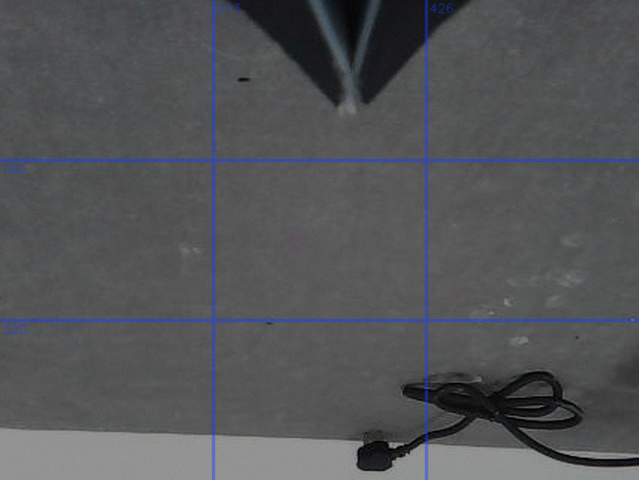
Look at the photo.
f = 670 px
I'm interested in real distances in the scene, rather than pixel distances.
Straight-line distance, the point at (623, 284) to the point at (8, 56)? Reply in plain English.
I get 36.1 centimetres.

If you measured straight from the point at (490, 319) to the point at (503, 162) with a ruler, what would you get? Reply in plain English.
Just about 17.4 centimetres.

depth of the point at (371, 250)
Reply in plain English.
The camera is 40.1 centimetres from the point at (371, 250).

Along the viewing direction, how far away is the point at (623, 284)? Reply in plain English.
It's 41.6 centimetres away.

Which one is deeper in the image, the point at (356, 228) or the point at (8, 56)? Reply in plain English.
That's the point at (356, 228).

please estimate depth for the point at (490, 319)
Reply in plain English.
Around 46.8 centimetres.

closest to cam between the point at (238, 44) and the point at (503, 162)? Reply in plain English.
The point at (238, 44) is the nearer one.

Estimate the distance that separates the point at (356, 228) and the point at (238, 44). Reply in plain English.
approx 14.1 centimetres

